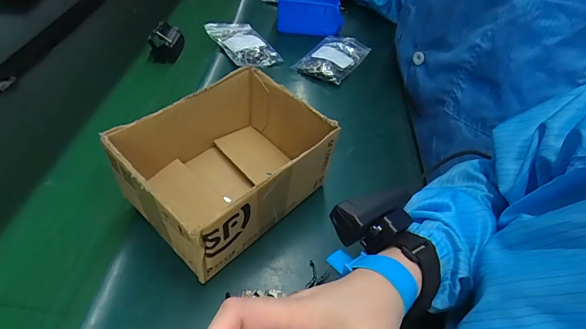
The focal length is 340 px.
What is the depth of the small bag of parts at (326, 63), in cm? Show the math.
Edge pixels: (291, 68), (371, 48)
Actual size ≈ 15.7 cm
Size in the image = √((371 - 291)² + (68 - 48)²) = 82 px
Depth = focal length · actual size / size in the image = 340 · 15.7 / 82 = 65.1 cm
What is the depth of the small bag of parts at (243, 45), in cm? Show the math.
Edge pixels: (203, 26), (283, 61)
Actual size ≈ 16.6 cm
Size in the image = √((283 - 203)² + (61 - 26)²) = 87 px
Depth = focal length · actual size / size in the image = 340 · 16.6 / 87 = 64.9 cm
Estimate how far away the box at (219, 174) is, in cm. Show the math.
Edge pixels: (177, 255), (337, 121)
Actual size ≈ 23.9 cm
Size in the image = √((337 - 177)² + (255 - 121)²) = 209 px
Depth = focal length · actual size / size in the image = 340 · 23.9 / 209 = 38.9 cm
